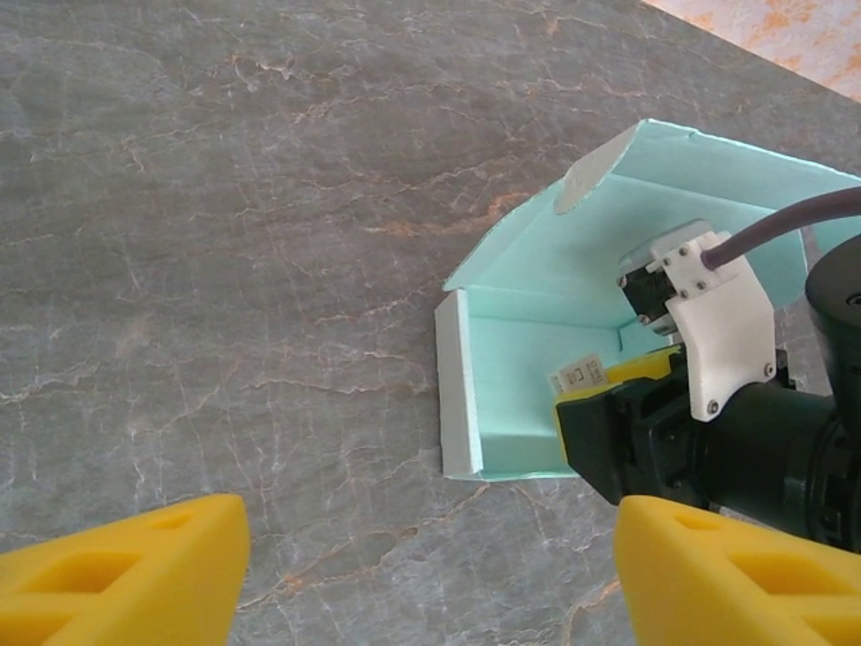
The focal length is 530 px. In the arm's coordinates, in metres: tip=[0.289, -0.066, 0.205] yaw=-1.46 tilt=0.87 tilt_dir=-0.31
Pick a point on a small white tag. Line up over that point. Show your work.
Small white tag: pixel (584, 373)
Spot straight below the gripper: (266, 506)
Error right in the picture ≈ 0.178 m
Error up in the picture ≈ 0.077 m
Picture right, in the arm's axes = (cos(yaw), sin(yaw)) = (cos(-1.46), sin(-1.46)) = (0.111, -0.994)
Picture up, in the arm's axes = (-sin(yaw), cos(yaw)) = (0.994, 0.111)
Move = error right · picture right + error up · picture up = 0.178 · (0.111, -0.994) + 0.077 · (0.994, 0.111) = (0.096, -0.168) m
Goal = tip + move = (0.289, -0.066) + (0.096, -0.168) = (0.385, -0.234) m
Distance to move = √(0.096² + (-0.168)²) = 0.193 m
Already lined up (within 0.02 m)? 0.193 ≥ 0.02, so no
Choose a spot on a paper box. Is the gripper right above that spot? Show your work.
Paper box: pixel (536, 303)
Spot straight below the gripper: (266, 506)
Error right in the picture ≈ 0.146 m
Error up in the picture ≈ 0.119 m
Picture right, in the arm's axes = (cos(yaw), sin(yaw)) = (cos(-1.46), sin(-1.46)) = (0.111, -0.994)
Picture up, in the arm's axes = (-sin(yaw), cos(yaw)) = (0.994, 0.111)
Move = error right · picture right + error up · picture up = 0.146 · (0.111, -0.994) + 0.119 · (0.994, 0.111) = (0.134, -0.132) m
Goal = tip + move = (0.289, -0.066) + (0.134, -0.132) = (0.423, -0.198) m
Distance to move = √(0.134² + (-0.132)²) = 0.188 m
Lined up (within 0.02 m)? 0.188 ≥ 0.02, so no
